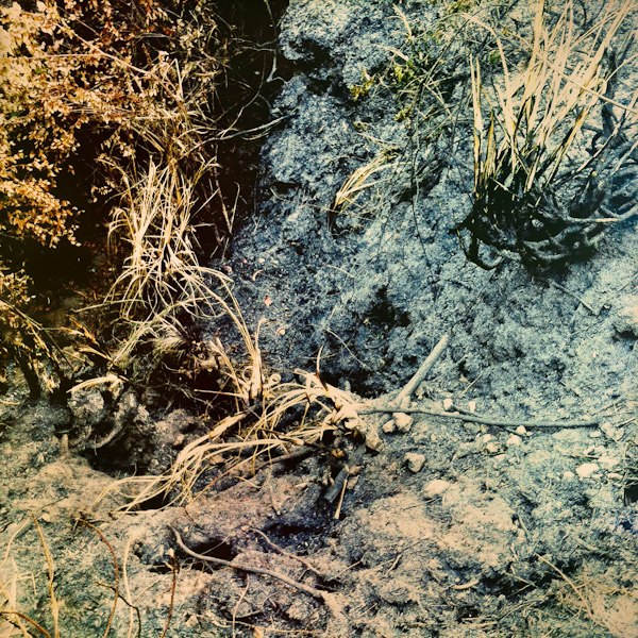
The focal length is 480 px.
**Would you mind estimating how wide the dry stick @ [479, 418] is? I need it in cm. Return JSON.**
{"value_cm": 1}

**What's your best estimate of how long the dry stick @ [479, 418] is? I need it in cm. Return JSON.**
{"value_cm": 40}

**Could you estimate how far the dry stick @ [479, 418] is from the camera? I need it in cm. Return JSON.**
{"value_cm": 85}

